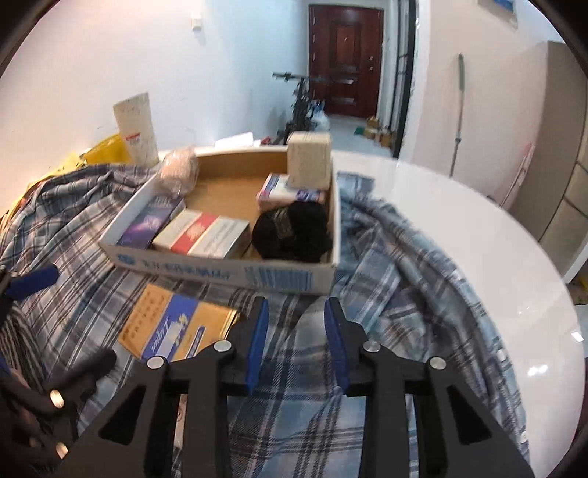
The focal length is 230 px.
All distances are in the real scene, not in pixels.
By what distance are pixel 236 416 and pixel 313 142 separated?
229mm

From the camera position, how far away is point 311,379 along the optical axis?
11.7 cm

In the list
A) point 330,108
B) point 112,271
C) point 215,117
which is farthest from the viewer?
point 330,108

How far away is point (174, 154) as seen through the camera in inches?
10.18

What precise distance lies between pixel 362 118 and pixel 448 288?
4046 millimetres

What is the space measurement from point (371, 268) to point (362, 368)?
0.113m

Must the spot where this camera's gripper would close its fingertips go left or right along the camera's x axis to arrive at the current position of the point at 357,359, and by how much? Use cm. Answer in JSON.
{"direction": "right", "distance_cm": 2.2}

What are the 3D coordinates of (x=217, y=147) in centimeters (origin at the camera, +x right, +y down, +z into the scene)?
(-47.0, -61.4, 126.2)

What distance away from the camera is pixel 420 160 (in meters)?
1.183

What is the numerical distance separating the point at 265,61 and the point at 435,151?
1688mm

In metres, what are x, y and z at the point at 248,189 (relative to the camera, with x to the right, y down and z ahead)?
(-0.057, -0.072, 0.281)

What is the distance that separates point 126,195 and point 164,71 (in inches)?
35.43

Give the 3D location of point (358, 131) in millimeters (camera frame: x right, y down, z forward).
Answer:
(922, -1604, 2784)

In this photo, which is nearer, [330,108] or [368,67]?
[368,67]

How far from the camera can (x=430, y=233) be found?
0.242 m

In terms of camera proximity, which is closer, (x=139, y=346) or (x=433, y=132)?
(x=139, y=346)

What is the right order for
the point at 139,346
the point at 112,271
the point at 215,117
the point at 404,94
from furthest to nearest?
the point at 404,94 > the point at 215,117 > the point at 112,271 > the point at 139,346

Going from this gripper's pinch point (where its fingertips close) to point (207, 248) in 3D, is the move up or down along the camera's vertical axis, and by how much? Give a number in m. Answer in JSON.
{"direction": "up", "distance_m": 0.034}

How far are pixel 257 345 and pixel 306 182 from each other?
0.175 m

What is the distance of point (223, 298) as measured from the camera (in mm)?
175

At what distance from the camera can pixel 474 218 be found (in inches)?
10.48

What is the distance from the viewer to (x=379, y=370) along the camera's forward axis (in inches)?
2.40

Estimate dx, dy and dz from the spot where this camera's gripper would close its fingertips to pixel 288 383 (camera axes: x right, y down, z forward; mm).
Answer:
(-4, 48, -9)

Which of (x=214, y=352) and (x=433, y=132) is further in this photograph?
(x=433, y=132)

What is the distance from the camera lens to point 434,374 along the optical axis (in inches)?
2.15

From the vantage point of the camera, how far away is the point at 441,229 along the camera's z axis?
247 mm

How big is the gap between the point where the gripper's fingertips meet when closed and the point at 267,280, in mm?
44
